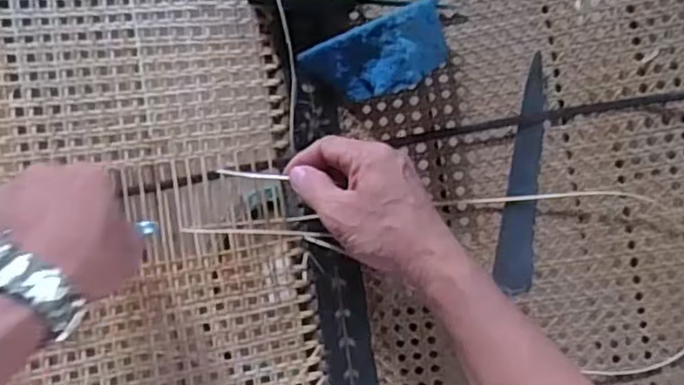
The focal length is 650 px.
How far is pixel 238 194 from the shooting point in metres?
0.519

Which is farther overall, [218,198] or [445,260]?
[218,198]

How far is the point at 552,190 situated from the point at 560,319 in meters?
0.101

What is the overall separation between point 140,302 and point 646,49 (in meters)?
0.428

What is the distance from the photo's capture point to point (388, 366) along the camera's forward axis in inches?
20.48

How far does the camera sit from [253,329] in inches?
20.30

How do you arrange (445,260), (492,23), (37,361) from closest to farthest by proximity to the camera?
(445,260)
(37,361)
(492,23)

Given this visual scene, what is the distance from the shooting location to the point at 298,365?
52.3cm

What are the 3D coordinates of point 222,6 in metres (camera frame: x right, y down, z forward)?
(-0.095, -0.148, 0.527)

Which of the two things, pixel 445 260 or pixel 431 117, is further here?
pixel 431 117

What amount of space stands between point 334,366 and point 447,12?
0.298 m

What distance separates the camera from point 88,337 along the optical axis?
47.4 centimetres

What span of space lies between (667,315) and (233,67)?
390mm

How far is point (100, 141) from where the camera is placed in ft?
1.602

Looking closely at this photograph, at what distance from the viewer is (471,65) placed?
0.513 meters

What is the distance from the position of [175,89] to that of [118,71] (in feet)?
0.139

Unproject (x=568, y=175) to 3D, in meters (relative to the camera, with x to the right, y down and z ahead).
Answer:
(0.176, -0.013, 0.501)

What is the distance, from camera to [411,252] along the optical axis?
0.421 metres

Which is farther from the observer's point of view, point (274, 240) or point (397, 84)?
point (274, 240)

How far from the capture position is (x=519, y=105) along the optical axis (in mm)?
507

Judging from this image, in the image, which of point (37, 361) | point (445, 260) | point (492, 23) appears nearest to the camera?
point (445, 260)

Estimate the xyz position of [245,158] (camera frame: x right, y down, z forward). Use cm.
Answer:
(-7.7, -2.7, 52.3)

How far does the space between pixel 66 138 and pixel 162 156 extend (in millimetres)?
67
